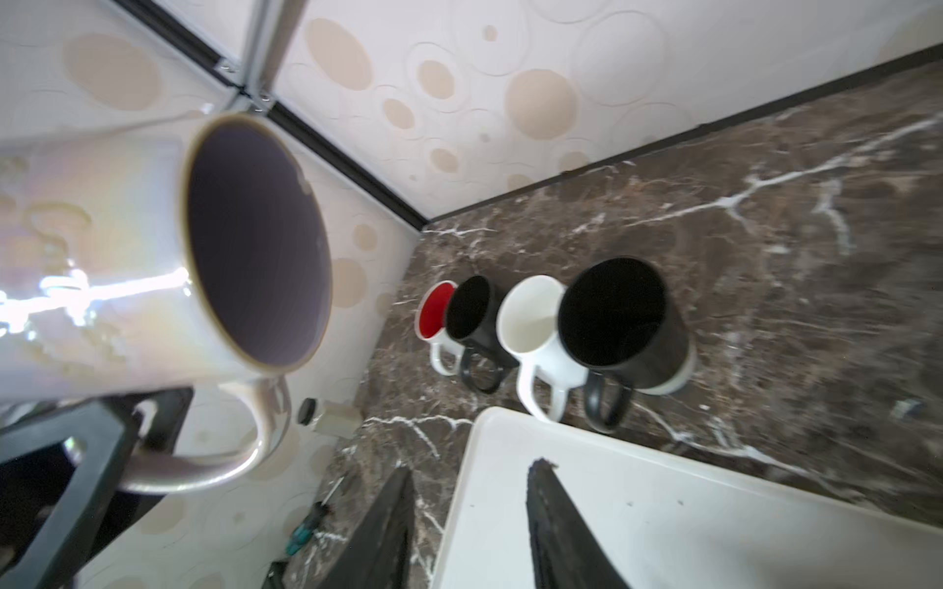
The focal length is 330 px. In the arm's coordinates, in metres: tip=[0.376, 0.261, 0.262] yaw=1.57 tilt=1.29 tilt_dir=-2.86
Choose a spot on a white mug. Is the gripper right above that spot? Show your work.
White mug: pixel (528, 330)
Where the gripper would land: (707, 543)
Offset right in the picture ~ -0.089 m
Offset up in the picture ~ 0.187 m
Picture right, in the arm's axes = (cos(yaw), sin(yaw)) = (cos(1.57), sin(1.57)) = (0.001, 1.000)
Picture up, in the arm's axes = (-sin(yaw), cos(yaw)) = (-1.000, 0.001)
Move = offset right * picture right + offset up * picture up = -0.089 * (0.001, 1.000) + 0.187 * (-1.000, 0.001) = (-0.187, -0.089) m
Target = tip + move = (0.376, 0.261) + (-0.187, -0.089) = (0.189, 0.172) m
Length of the move = sqrt((-0.187)**2 + (-0.089)**2) = 0.207 m
Lined up (within 0.02 m)? 0.207 >= 0.02, so no
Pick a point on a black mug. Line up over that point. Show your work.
Black mug: pixel (476, 299)
Where the gripper would land: (707, 543)
Offset right in the picture ~ -0.148 m
Offset up in the picture ~ 0.250 m
Picture right, in the arm's axes = (cos(yaw), sin(yaw)) = (cos(1.57), sin(1.57)) = (0.001, 1.000)
Picture up, in the arm's axes = (-sin(yaw), cos(yaw)) = (-1.000, 0.001)
Move = offset right * picture right + offset up * picture up = -0.148 * (0.001, 1.000) + 0.250 * (-1.000, 0.001) = (-0.250, -0.148) m
Target = tip + move = (0.376, 0.261) + (-0.250, -0.148) = (0.126, 0.113) m
Length of the move = sqrt((-0.250)**2 + (-0.148)**2) = 0.291 m
Lined up to begin with (within 0.02 m)? 0.291 >= 0.02, so no
